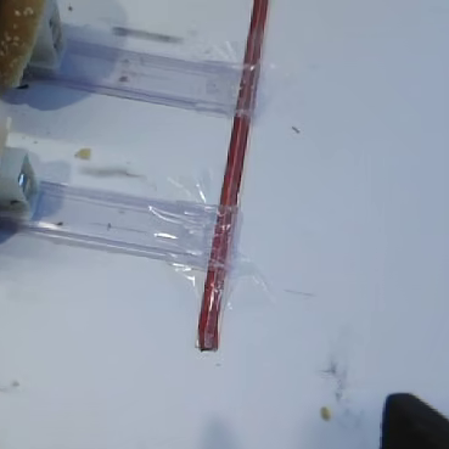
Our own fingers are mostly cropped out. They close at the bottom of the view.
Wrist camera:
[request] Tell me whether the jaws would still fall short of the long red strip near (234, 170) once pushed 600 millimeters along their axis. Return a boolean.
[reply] False
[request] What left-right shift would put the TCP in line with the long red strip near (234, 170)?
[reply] Right 3.0 centimeters.
